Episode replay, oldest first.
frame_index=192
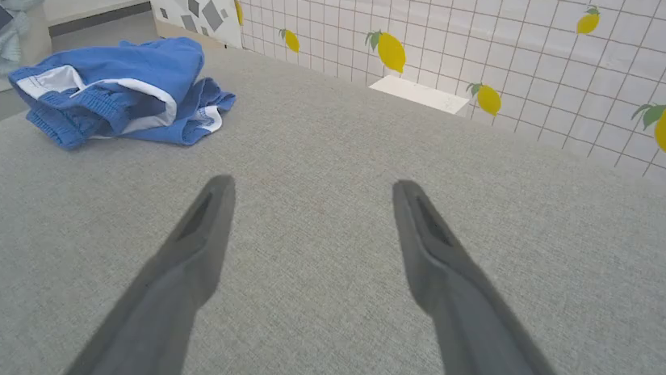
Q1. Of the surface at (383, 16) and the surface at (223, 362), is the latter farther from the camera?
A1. no

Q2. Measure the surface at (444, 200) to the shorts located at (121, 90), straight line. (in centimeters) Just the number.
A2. 29.2

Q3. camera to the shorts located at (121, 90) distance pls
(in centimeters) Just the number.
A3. 33.8

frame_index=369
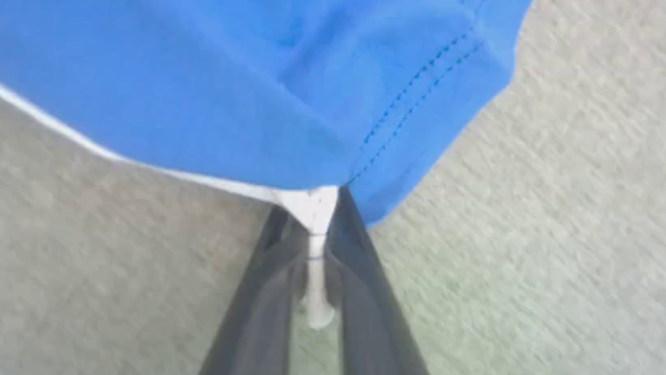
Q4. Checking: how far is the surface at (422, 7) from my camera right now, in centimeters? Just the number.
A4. 9.5

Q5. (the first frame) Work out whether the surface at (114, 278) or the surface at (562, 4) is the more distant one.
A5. surface at (562, 4)

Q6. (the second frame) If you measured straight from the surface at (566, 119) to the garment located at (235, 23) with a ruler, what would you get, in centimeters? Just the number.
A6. 9.3

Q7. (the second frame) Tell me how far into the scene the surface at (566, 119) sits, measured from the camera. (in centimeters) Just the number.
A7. 11.4

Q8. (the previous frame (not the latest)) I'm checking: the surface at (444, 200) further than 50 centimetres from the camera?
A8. no

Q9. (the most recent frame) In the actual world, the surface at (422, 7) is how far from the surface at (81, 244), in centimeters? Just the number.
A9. 9.9

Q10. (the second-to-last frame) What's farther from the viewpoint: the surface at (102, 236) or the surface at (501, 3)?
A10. surface at (501, 3)

